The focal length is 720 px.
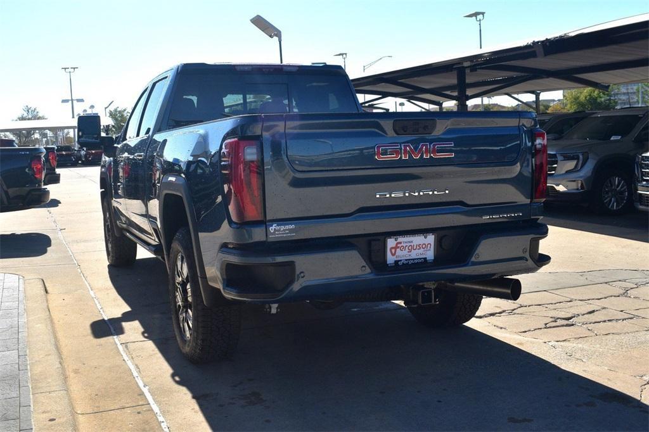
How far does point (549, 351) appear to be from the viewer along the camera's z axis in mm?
5125

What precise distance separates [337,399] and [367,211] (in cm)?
114

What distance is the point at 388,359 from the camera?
5016 mm

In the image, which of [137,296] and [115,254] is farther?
[115,254]

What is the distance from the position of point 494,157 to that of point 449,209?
0.46 metres

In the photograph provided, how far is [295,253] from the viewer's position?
3930mm

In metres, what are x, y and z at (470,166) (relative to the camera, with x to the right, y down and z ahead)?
(0.89, -0.30, 4.41)

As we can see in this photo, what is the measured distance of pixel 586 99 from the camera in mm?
46312

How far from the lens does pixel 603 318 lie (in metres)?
6.00

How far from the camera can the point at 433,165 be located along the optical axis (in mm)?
4305

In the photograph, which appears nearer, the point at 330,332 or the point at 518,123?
the point at 518,123

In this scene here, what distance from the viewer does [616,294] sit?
6863mm

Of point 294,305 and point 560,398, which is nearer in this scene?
point 560,398

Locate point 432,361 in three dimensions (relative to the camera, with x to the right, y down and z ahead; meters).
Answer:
(0.74, 1.00, 4.96)

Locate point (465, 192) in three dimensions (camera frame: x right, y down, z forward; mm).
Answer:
(861, -145, 4422)

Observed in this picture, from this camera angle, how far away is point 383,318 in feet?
20.1

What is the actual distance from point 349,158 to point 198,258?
1.15m

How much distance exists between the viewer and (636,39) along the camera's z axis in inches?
473

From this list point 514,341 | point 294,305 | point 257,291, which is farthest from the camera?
point 294,305

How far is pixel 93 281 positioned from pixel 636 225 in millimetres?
8068

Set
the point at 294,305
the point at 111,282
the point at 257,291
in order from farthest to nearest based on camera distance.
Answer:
the point at 111,282 → the point at 294,305 → the point at 257,291

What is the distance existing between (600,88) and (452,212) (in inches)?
666

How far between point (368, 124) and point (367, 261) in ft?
2.58
